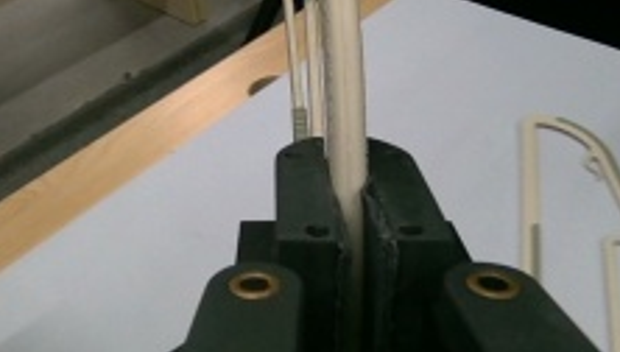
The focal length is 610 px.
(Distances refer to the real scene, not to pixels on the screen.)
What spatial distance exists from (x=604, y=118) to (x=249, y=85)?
1.133 feet

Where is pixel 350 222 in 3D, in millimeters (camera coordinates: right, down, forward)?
(6, 7, 94)

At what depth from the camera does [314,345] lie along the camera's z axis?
0.083 metres

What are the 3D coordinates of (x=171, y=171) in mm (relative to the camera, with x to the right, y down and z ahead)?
(-124, -4, 536)

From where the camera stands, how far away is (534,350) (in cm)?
6.3

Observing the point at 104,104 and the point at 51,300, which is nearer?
the point at 51,300

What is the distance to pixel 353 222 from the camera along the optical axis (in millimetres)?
94

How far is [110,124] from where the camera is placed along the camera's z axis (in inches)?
61.34

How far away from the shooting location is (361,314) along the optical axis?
3.62 inches

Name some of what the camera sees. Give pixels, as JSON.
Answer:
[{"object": "hanger", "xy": [342, 29]}]

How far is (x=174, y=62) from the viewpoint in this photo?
1.733m

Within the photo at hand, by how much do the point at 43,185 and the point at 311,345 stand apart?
538 millimetres

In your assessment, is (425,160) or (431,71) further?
(431,71)

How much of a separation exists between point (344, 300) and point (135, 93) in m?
1.648

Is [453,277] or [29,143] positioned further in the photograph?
[29,143]

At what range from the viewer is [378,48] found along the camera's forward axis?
65.6cm

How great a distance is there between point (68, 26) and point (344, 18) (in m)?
2.050

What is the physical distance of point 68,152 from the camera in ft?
4.863
